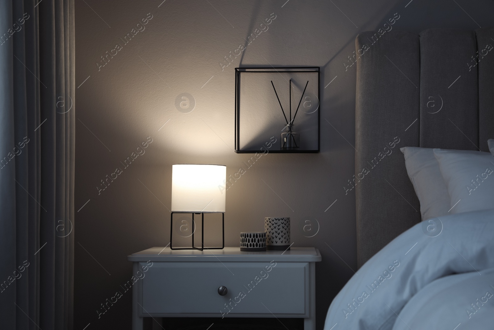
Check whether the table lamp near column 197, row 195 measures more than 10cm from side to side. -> Yes.
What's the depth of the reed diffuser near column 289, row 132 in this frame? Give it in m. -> 1.872m.
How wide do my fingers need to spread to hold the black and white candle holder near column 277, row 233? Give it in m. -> 0.071m.
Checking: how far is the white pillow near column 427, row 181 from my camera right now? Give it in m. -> 1.644m.
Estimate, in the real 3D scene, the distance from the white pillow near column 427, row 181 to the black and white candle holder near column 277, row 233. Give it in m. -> 0.456m.
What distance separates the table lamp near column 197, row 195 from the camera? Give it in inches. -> 69.0in.
